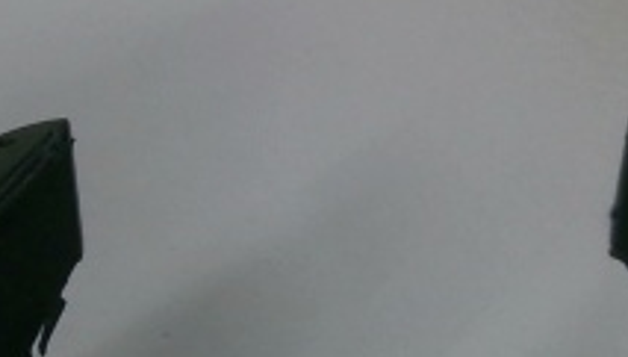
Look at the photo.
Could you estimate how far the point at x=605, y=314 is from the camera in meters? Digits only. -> 0.159
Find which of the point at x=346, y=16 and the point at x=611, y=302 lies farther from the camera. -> point at x=346, y=16
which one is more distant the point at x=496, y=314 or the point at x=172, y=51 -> point at x=172, y=51
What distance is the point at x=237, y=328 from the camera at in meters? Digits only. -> 0.142
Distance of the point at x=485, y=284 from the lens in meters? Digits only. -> 0.158
